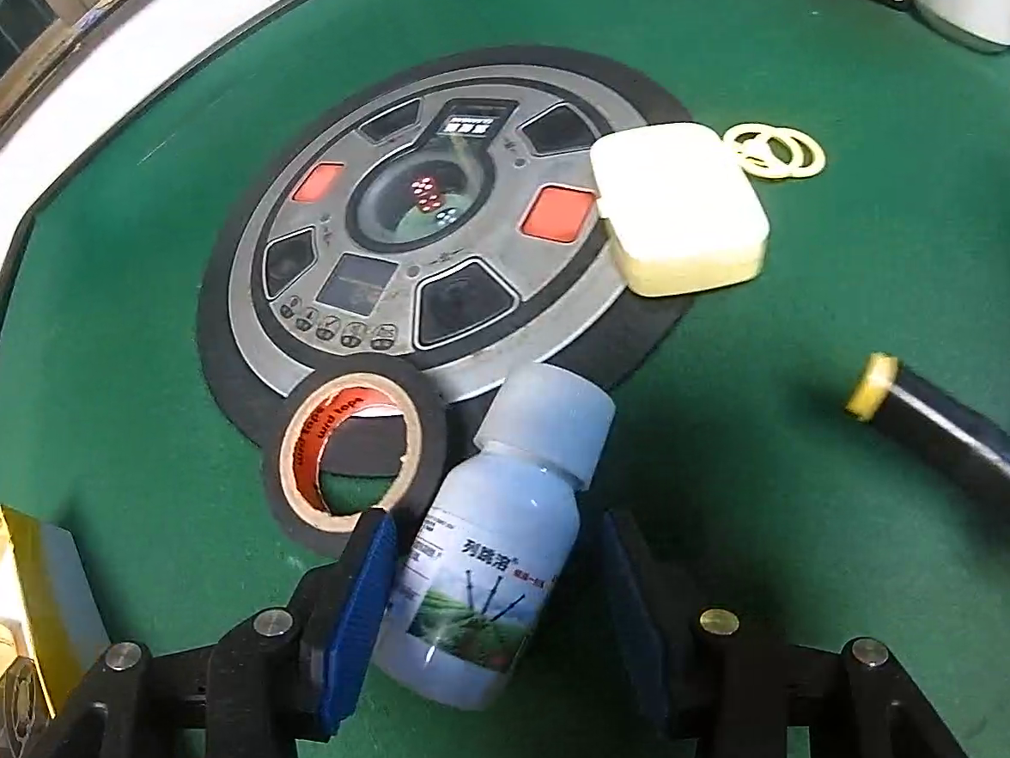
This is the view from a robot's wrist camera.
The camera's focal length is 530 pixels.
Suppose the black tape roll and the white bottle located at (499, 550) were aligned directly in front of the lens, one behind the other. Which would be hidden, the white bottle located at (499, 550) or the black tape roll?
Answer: The black tape roll
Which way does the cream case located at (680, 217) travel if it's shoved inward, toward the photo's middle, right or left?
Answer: Left
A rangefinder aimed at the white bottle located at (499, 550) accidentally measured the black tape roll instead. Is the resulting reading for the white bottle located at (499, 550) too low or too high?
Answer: Too high
